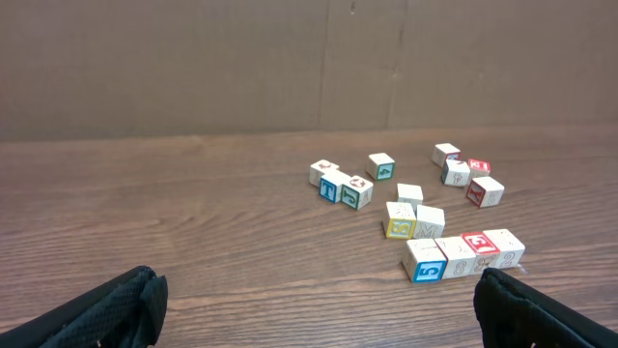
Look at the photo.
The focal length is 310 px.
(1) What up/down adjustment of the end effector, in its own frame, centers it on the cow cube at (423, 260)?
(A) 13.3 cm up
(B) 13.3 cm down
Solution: B
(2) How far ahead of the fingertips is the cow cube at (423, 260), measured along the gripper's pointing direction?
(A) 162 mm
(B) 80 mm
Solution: A
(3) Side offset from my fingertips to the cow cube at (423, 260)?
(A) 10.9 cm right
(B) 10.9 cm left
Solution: A
